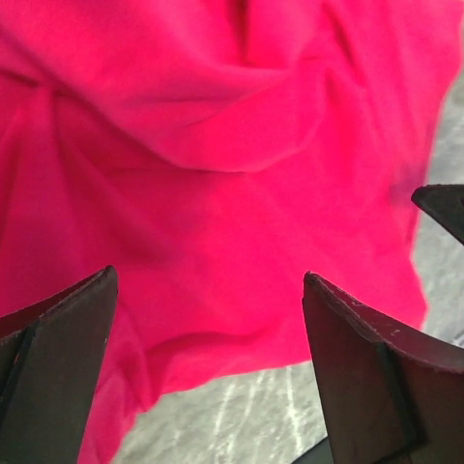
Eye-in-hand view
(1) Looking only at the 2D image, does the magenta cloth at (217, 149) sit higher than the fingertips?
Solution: Yes.
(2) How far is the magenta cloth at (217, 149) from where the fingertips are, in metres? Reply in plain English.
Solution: 0.081 meters.
